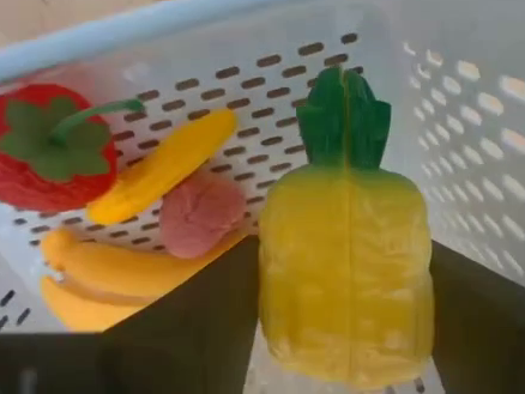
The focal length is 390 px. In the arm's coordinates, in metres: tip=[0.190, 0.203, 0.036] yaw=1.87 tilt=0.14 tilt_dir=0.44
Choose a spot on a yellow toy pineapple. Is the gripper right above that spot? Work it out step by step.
Yellow toy pineapple: pixel (341, 261)
Where the gripper would land: (340, 246)
Offset right in the image ≈ -0.003 m
Offset up in the image ≈ 0.013 m (measured parallel to the ground, though from here the point appears below the landing spot)
Image right, in the arm's axes = (cos(yaw), sin(yaw)) = (cos(1.87), sin(1.87)) = (-0.295, 0.956)
Image up, in the arm's axes = (-sin(yaw), cos(yaw)) = (-0.956, -0.295)
Move = offset right * image right + offset up * image up = -0.003 * (-0.295, 0.956) + 0.013 * (-0.956, -0.295) = (-0.012, -0.007) m
New position = tip + move = (0.190, 0.203) + (-0.012, -0.007) = (0.178, 0.196) m
Length of the move = sqrt((-0.012)^2 + (-0.007)^2) = 0.014 m
Lined up (within 0.02 m)? 0.014 < 0.02, so yes
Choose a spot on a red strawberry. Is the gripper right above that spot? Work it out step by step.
Red strawberry: pixel (36, 149)
Where the gripper would land: (340, 246)
Offset right in the image ≈ -0.086 m
Offset up in the image ≈ 0.023 m
Image right, in the arm's axes = (cos(yaw), sin(yaw)) = (cos(1.87), sin(1.87)) = (-0.295, 0.956)
Image up, in the arm's axes = (-sin(yaw), cos(yaw)) = (-0.956, -0.295)
Move = offset right * image right + offset up * image up = -0.086 * (-0.295, 0.956) + 0.023 * (-0.956, -0.295) = (0.003, -0.089) m
New position = tip + move = (0.190, 0.203) + (0.003, -0.089) = (0.193, 0.114) m
Length of the move = sqrt(0.003^2 + (-0.089)^2) = 0.089 m
Lined up (within 0.02 m)? 0.089 >= 0.02, so no
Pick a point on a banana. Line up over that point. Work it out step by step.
Banana: pixel (102, 280)
Where the gripper would land: (340, 246)
Offset right in the image ≈ -0.085 m
Offset up in the image ≈ -0.034 m
Image right, in the arm's axes = (cos(yaw), sin(yaw)) = (cos(1.87), sin(1.87)) = (-0.295, 0.956)
Image up, in the arm's axes = (-sin(yaw), cos(yaw)) = (-0.956, -0.295)
Move = offset right * image right + offset up * image up = -0.085 * (-0.295, 0.956) + (-0.034) * (-0.956, -0.295) = (0.058, -0.071) m
New position = tip + move = (0.190, 0.203) + (0.058, -0.071) = (0.248, 0.132) m
Length of the move = sqrt(0.058^2 + (-0.071)^2) = 0.092 m
Lined up before the move (within 0.02 m)? 0.092 >= 0.02, so no
